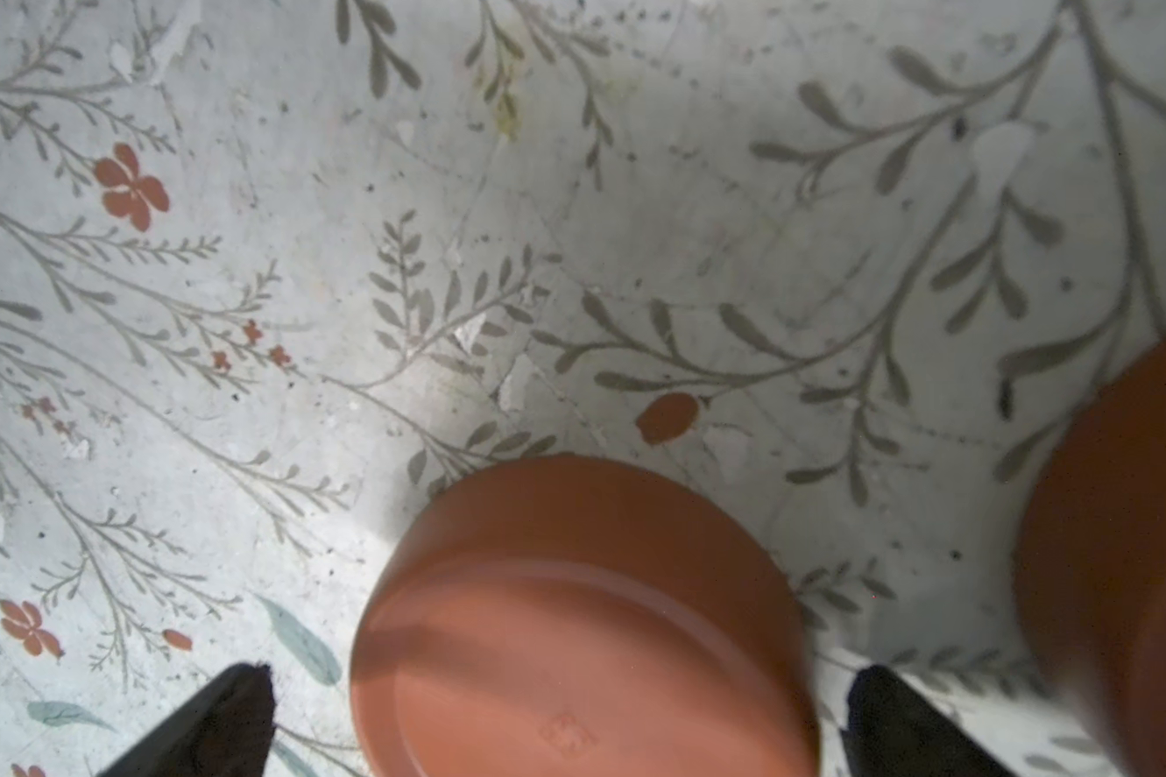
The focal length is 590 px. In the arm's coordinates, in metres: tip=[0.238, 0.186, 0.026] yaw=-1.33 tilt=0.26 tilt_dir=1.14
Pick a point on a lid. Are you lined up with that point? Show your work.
Lid: pixel (597, 728)
Going straight down, the gripper lands at: (567, 701)
Gap right in the picture ≈ 0.005 m
Gap up in the picture ≈ -0.001 m
Picture right, in the arm's axes = (cos(yaw), sin(yaw)) = (cos(-1.33), sin(-1.33)) = (0.238, -0.971)
Picture up, in the arm's axes = (-sin(yaw), cos(yaw)) = (0.971, 0.238)
Move = gap right × picture right + gap up × picture up = 0.005 × (0.238, -0.971) + (-0.001) × (0.971, 0.238) = (0.000, -0.005) m
Target = tip + move = (0.238, 0.186) + (0.000, -0.005) = (0.238, 0.181) m
Length of the move = √(0.000² + (-0.005)²) = 0.005 m
Lined up (within 0.02 m)? 0.005 < 0.02, so yes
